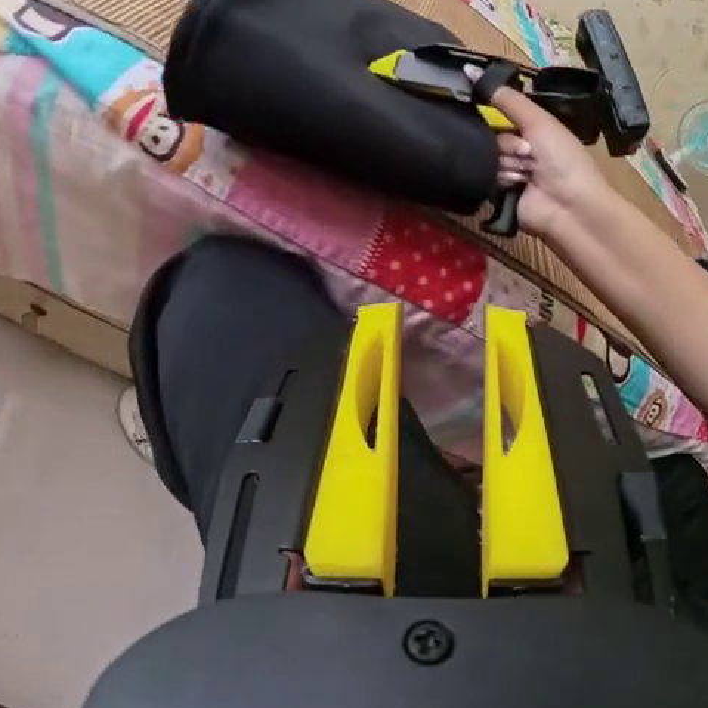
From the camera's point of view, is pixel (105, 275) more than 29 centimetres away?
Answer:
yes
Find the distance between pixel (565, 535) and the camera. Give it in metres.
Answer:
0.063
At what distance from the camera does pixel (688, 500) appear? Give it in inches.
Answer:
23.4
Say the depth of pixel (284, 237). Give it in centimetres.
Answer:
37.4
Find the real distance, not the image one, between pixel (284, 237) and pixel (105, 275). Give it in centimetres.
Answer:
25.4
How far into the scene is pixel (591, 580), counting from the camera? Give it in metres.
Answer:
0.056
